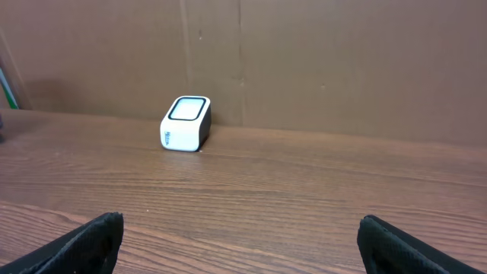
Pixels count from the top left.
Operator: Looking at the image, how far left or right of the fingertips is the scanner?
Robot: From here, 11.8 centimeters to the left.
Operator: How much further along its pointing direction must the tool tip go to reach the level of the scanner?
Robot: That'd be 41.4 centimeters.
